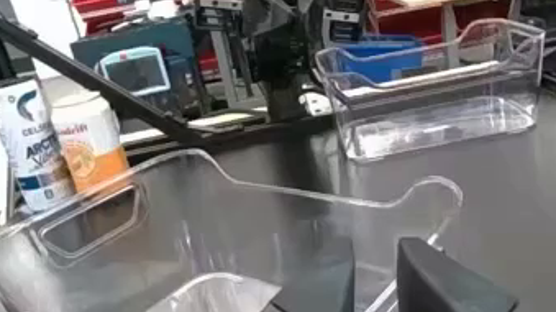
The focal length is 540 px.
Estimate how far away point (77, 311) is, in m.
0.427
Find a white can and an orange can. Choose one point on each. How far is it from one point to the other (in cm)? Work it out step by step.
White can: at (15, 100), depth ~ 59.5 cm
Orange can: at (84, 117), depth ~ 59.9 cm
Difference in the image plane ~ 7.8 cm
Depth difference = 59.9 - 59.5 = 0.4 cm
Straight-line distance = sqrt(difference in the image plane**2 + depth difference**2) = sqrt(7.8**2 + 0.4**2) = 7.8 cm
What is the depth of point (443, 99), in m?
0.653
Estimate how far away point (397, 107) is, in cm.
65.3
